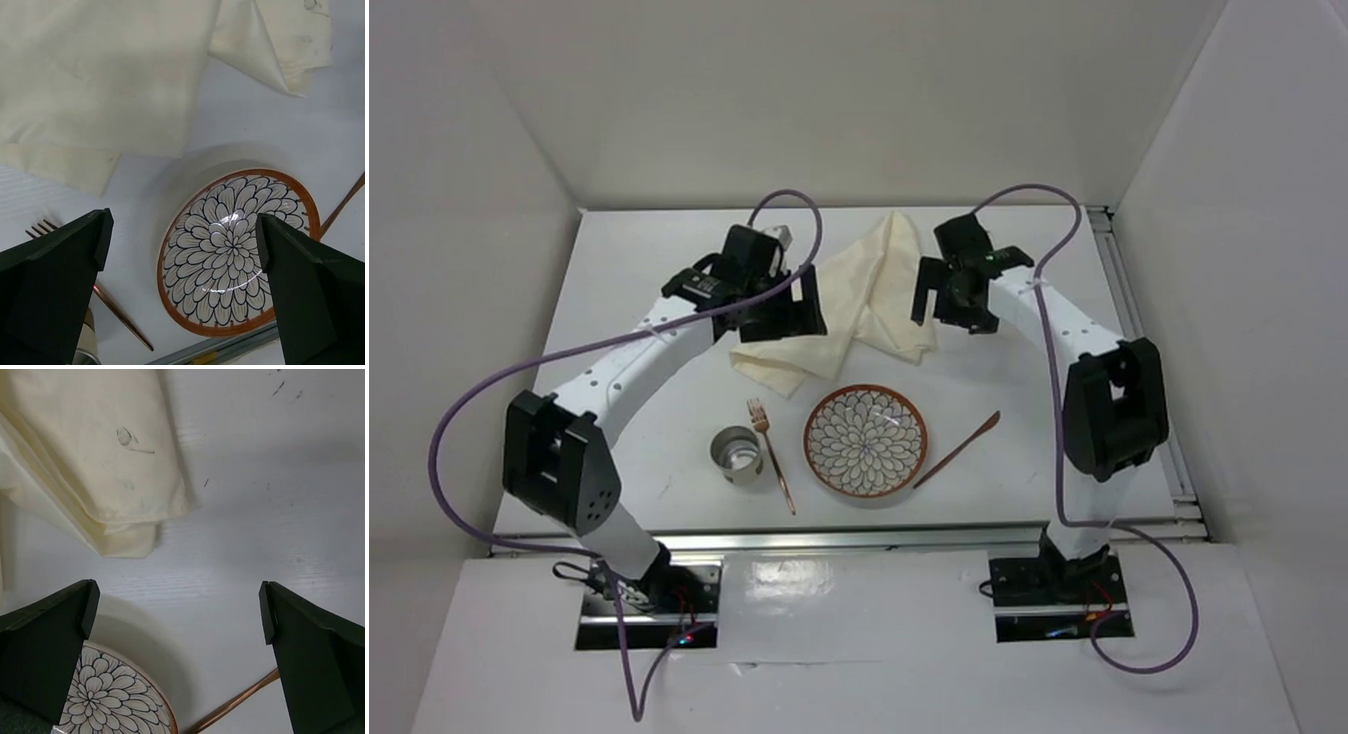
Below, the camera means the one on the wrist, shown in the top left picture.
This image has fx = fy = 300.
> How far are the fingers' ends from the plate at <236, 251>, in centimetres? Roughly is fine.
23 centimetres
